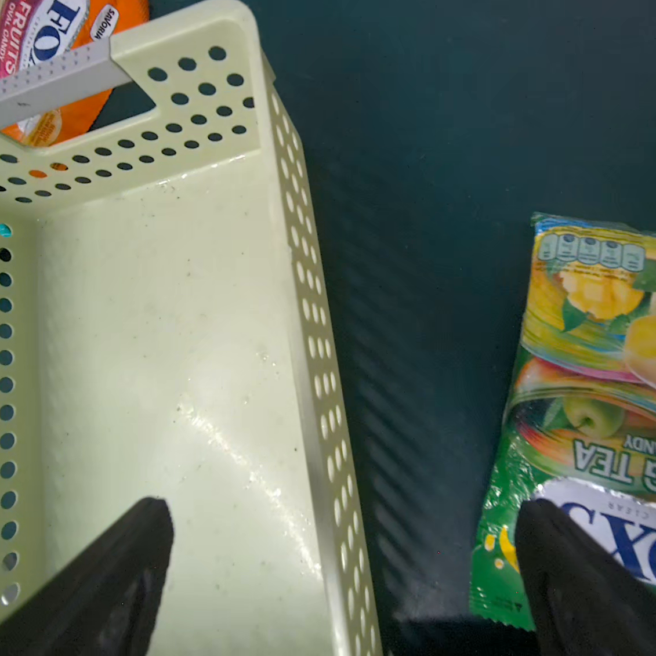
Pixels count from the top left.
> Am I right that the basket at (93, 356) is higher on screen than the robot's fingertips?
yes
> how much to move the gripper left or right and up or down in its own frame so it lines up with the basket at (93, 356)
left: 156 millimeters and down: 52 millimeters
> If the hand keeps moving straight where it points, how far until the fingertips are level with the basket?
~142 millimeters
